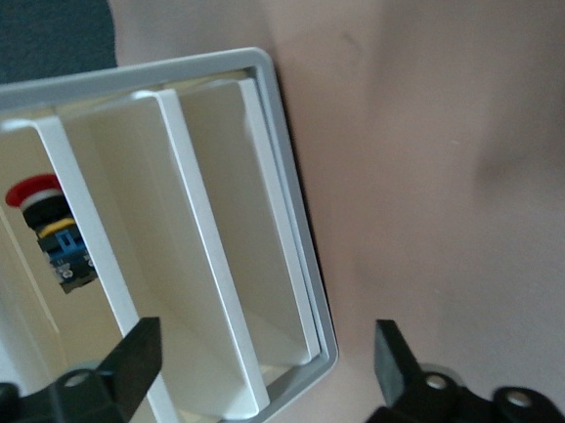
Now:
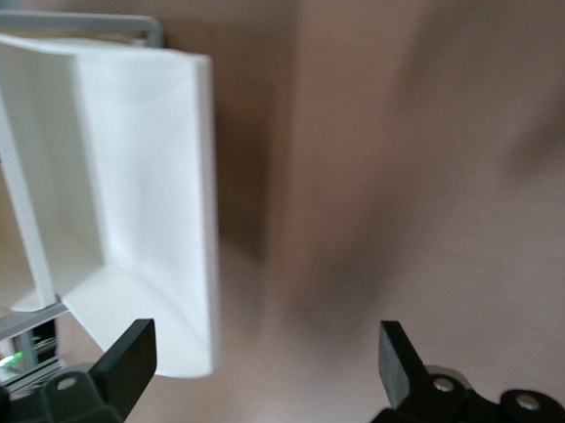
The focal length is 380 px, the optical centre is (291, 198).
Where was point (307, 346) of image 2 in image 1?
out of view
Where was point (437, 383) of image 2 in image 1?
on the gripper
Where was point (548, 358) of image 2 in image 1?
out of view
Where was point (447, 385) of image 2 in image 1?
on the gripper
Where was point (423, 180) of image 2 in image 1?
out of view
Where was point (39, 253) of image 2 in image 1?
[163, 392]
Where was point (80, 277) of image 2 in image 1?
[219, 408]
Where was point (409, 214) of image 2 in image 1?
out of view
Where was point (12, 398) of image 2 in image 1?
on the gripper
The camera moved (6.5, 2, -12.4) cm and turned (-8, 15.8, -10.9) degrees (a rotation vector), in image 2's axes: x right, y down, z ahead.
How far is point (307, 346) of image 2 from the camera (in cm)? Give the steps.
Match in image 1: out of view, so can't triangulate
Estimated depth ≈ 36.0 cm
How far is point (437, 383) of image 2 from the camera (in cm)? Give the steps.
Match in image 1: it moves with the camera, so can't triangulate
Estimated depth ≈ 10.6 cm
